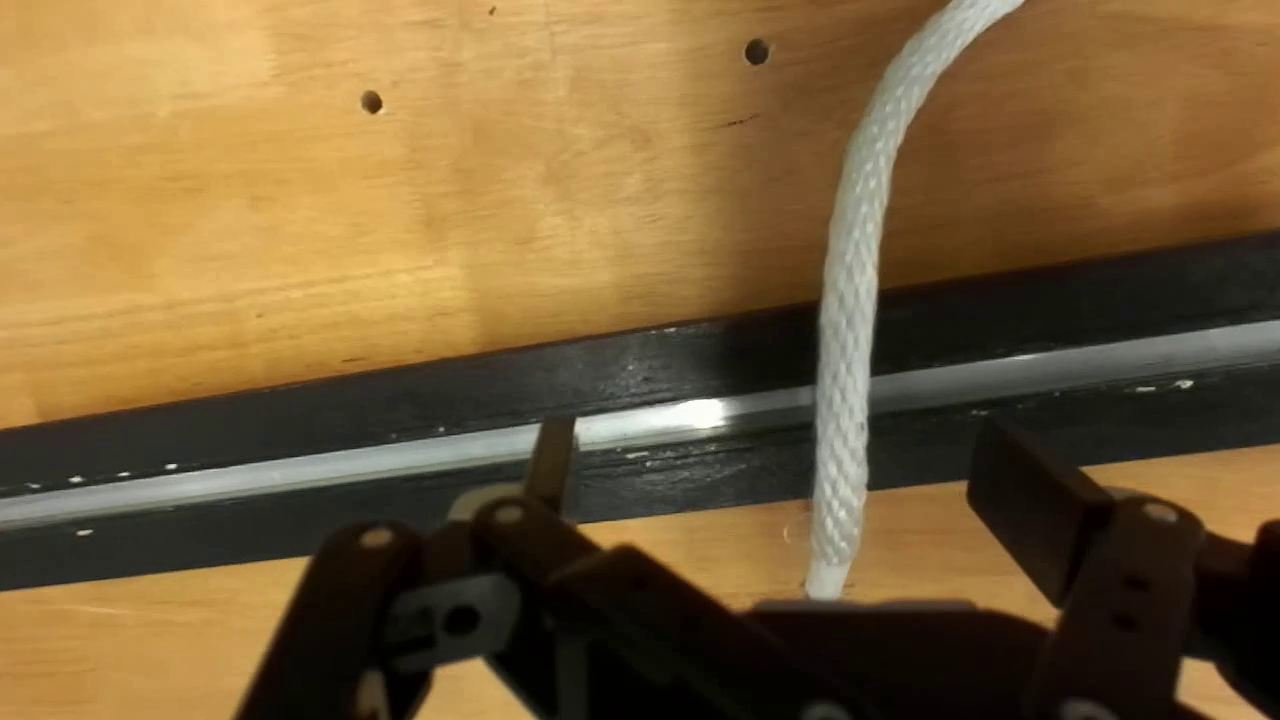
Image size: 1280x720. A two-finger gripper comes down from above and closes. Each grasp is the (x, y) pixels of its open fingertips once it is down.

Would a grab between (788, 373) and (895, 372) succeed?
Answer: Yes

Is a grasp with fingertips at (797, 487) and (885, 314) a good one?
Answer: No

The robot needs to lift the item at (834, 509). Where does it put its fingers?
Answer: [[781, 396], [899, 400]]

